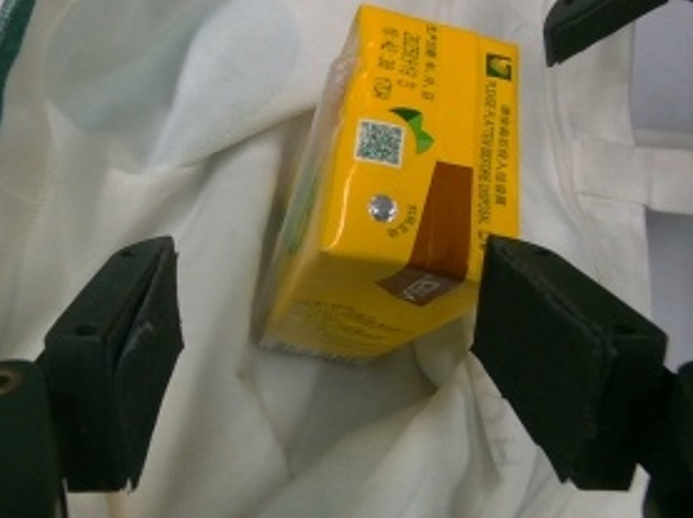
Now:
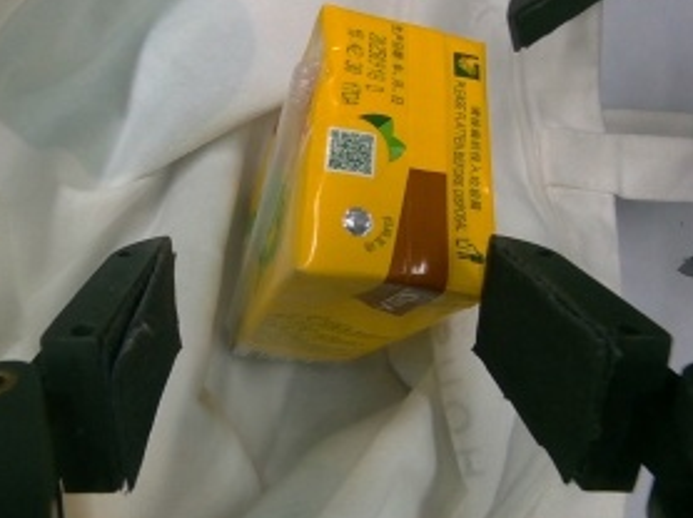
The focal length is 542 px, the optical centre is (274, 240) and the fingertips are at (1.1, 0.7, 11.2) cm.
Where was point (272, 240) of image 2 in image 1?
[302, 230]
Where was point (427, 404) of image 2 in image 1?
[459, 395]
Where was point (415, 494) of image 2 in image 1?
[447, 482]
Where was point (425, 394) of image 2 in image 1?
[456, 386]
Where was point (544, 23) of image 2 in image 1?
[578, 40]
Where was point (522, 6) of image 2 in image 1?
[557, 22]
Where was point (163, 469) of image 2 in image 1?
[204, 444]
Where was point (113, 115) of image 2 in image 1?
[159, 106]
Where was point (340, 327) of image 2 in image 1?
[363, 318]
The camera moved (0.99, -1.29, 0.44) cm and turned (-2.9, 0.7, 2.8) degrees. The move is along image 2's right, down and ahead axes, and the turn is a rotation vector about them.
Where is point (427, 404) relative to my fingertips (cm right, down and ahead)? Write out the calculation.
In image 1: (459, 395)
Lens distortion: small
Corrected for the turn = (459, 395) rotated by (2.9, -0.7, -2.8) degrees = (456, 356)
Parallax in y = 356 - 404 = -48 px
Pixels from centre = 356 - 240 = 116 px
Depth = (focal length × move down - pixels from centre × move ahead) / parallax = (542 × (-1.29) - 116 × 0.44) / (-48) = (-699.18 - 51.04) / (-48) = -750.22 / (-48) = 15.6 cm
Right of the camera = (x - centre x) × depth / focal length = (427 - 274) × 15.6 / 542 = 4.4 cm
Down from the camera = (y - centre y) × depth / focal length = (404 - 240) × 15.6 / 542 = 4.7 cm
From the fingertips = (right, down, depth) - fingertips = (4.4, 4.7, 15.6) - (1.1, 0.7, 11.2) = (3.3, 4.0, 4.4) cm
Is that point where the fingertips would close? no
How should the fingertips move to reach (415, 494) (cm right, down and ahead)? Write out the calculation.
In image 1: (447, 482)
Lens distortion: small
Corrected for the turn = (447, 482) rotated by (2.9, -0.7, -2.8) degrees = (447, 441)
Parallax in y = 441 - 494 = -53 px
Pixels from centre = 441 - 240 = 201 px
Depth = (focal length × move down - pixels from centre × move ahead) / parallax = (542 × (-1.29) - 201 × 0.44) / (-53) = (-699.18 - 88.44) / (-53) = -787.62 / (-53) = 14.9 cm
Right of the camera = (x - centre x) × depth / focal length = (415 - 274) × 14.9 / 542 = 3.9 cm
Down from the camera = (y - centre y) × depth / focal length = (494 - 240) × 14.9 / 542 = 7.0 cm
From the fingertips = (right, down, depth) - fingertips = (3.9, 7.0, 14.9) - (1.1, 0.7, 11.2) = (2.8, 6.3, 3.7) cm
Is that point where the fingertips would close? no
